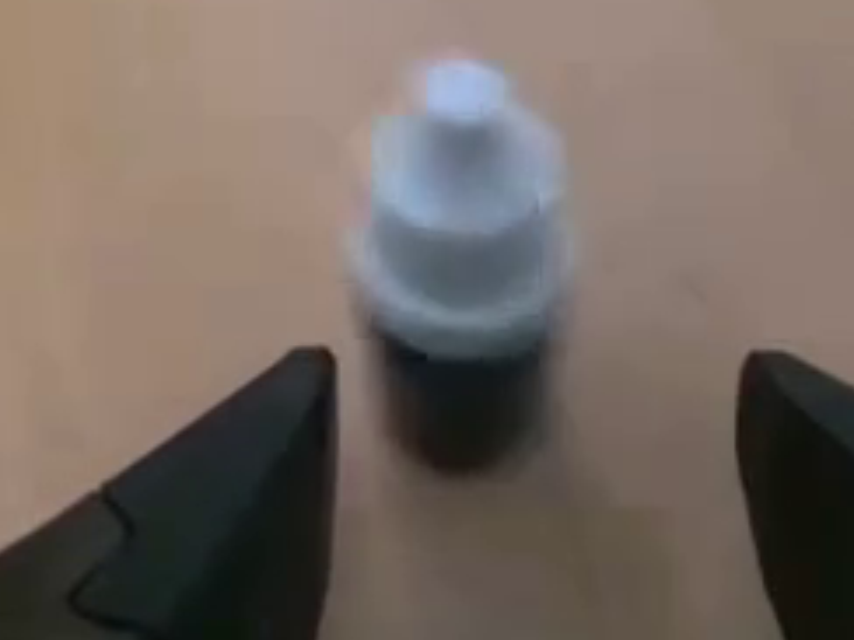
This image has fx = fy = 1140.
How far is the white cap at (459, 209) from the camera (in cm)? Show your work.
Real size ≈ 1.3 cm
Edge pixels: (372, 209), (561, 209)
Apparent size = 561 - 372 = 189 px
Depth = focal length × real size / apparent size = 1140 × 1.3 / 189 = 7.8 cm
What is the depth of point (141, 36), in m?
0.15
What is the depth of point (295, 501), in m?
0.09
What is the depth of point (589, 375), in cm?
11.7
